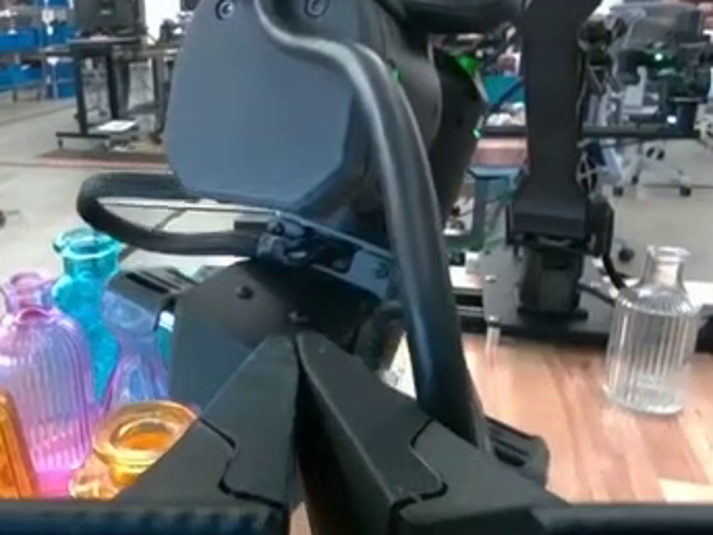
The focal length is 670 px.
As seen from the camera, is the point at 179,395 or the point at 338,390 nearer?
the point at 338,390

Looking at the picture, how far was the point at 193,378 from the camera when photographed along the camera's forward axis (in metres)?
0.206

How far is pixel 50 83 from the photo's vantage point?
552.5 centimetres

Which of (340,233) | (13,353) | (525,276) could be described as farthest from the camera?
(525,276)

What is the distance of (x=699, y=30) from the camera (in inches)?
64.90

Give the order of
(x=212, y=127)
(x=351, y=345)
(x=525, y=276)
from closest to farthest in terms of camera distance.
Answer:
(x=212, y=127)
(x=351, y=345)
(x=525, y=276)

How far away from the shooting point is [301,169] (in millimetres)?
167

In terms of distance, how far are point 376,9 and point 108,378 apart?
0.951ft

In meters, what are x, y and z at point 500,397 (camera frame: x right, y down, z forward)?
(0.117, 0.108, 0.593)

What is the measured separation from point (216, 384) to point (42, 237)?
12.783 ft

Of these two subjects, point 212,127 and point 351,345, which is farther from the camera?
point 351,345

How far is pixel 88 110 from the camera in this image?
5717mm

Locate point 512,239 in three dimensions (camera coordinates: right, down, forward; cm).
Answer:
(14.5, -2.7, 67.5)

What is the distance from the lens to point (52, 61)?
548.8 cm

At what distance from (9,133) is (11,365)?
5.999m

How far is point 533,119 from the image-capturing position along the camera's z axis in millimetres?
576

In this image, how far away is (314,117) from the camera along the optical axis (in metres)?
0.165

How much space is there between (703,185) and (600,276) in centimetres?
416.6

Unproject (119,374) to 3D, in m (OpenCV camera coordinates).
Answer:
(-0.136, 0.062, 0.371)

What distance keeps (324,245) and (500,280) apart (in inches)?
22.18

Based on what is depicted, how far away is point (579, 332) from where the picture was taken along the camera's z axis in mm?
672

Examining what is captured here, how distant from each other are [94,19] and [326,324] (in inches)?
228.96
